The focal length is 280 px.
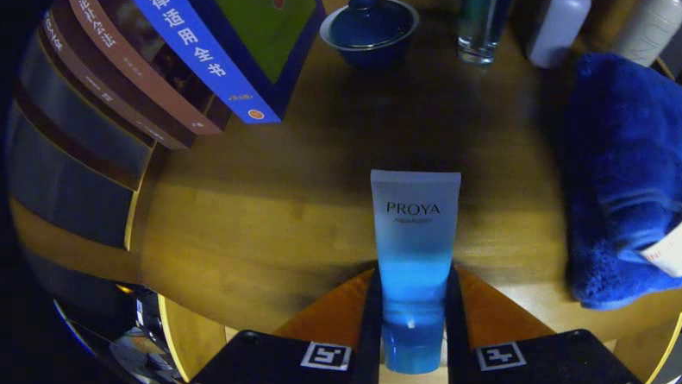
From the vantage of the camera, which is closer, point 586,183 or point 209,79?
point 586,183

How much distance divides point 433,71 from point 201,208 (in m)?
0.230

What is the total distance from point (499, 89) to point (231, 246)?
9.66 inches

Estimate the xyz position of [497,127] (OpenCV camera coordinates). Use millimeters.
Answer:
(107, -51, 170)

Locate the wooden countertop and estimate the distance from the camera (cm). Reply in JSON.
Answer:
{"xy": [273, 213], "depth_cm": 19.6}

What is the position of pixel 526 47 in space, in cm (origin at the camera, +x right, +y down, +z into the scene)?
(15.2, -14.3, 17.4)

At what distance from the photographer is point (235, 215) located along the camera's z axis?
20.4 centimetres

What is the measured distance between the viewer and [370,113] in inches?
7.90

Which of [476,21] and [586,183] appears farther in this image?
[476,21]

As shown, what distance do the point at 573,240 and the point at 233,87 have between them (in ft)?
0.821

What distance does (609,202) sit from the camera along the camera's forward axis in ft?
0.280

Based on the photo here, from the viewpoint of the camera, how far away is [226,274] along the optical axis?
0.629 feet

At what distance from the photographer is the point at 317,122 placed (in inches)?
8.29

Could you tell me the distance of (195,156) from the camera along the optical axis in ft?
0.777

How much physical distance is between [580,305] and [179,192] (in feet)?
1.064

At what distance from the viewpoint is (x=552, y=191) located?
0.146 meters

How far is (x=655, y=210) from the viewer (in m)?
0.063

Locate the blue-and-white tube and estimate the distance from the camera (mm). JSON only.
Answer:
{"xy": [415, 248], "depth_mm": 119}
